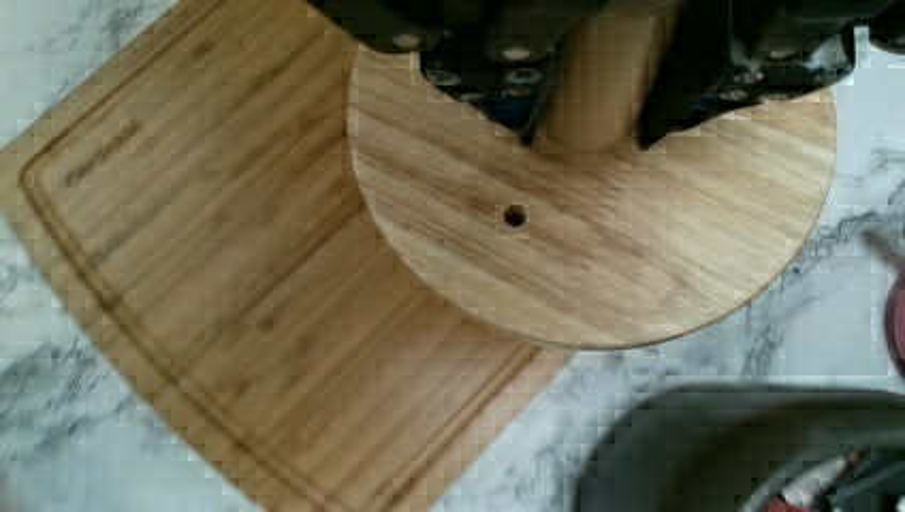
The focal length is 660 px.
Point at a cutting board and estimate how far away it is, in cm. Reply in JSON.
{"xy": [325, 378], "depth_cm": 33.9}
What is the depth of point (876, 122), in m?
0.400
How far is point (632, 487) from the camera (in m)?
0.264
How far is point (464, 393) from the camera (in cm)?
34.0
